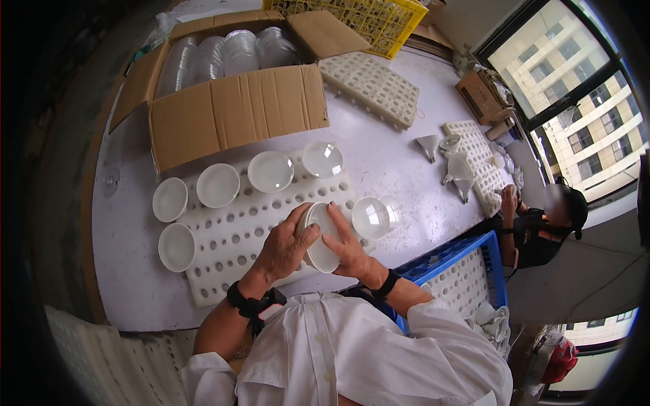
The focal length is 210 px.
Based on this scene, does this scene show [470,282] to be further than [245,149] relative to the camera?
Yes

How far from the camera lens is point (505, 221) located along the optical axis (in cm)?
73.0

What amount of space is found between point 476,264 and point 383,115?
30.70 inches

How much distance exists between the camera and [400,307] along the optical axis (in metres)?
0.372

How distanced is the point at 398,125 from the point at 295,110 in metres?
0.502

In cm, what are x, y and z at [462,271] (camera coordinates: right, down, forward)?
(51.6, 28.4, 70.8)

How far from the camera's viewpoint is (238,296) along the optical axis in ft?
0.829

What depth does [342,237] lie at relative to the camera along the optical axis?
1.166ft

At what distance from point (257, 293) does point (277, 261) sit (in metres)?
0.061

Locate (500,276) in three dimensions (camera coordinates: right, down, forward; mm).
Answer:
(765, 345, 707)

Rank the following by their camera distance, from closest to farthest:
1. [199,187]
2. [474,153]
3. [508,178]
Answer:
[199,187] < [474,153] < [508,178]

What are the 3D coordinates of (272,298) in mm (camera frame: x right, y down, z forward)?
(-104, 155, 300)

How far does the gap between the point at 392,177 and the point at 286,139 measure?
405 millimetres

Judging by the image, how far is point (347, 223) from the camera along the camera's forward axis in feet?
1.182

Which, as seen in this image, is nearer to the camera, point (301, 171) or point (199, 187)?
point (199, 187)

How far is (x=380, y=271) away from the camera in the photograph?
1.298 ft

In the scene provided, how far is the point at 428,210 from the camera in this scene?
76.6 centimetres

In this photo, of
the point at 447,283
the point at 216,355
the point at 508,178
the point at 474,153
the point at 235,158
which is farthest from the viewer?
the point at 508,178

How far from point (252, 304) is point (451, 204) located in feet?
2.796

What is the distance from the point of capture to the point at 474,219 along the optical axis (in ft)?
2.774

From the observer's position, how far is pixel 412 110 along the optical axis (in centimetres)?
84.4

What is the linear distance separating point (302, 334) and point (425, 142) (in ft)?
2.828

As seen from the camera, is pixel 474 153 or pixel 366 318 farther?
pixel 474 153
